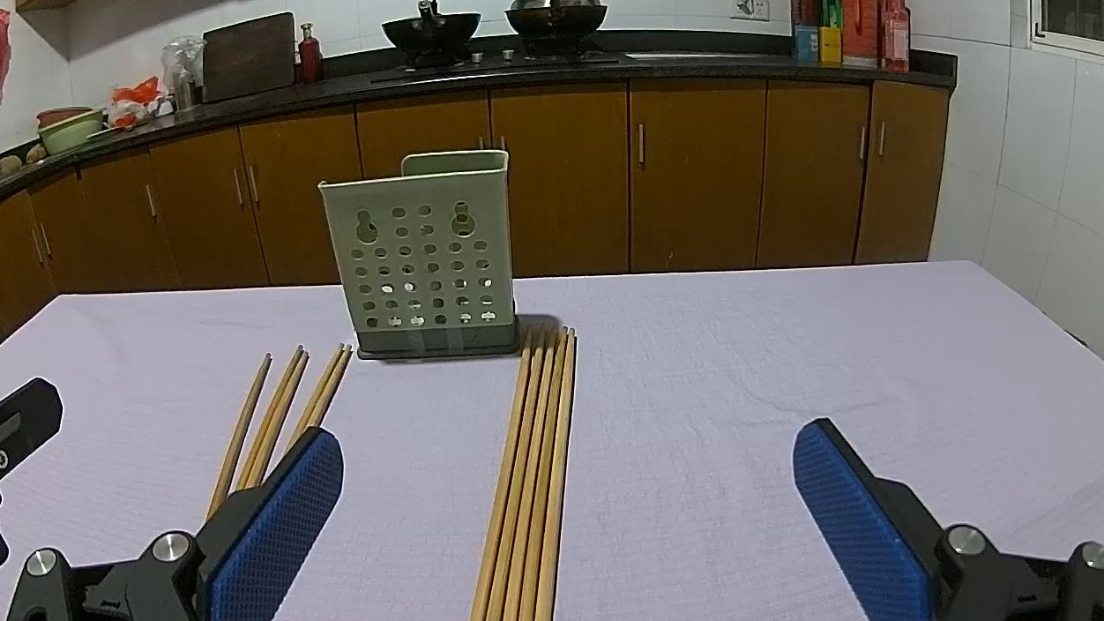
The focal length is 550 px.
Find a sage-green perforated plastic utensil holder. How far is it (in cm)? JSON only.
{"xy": [421, 243], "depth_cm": 37.0}
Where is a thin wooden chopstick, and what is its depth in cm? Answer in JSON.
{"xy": [568, 377], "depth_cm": 38.0}
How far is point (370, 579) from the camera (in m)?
0.223
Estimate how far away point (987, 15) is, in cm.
121.6
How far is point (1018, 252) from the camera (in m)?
1.254
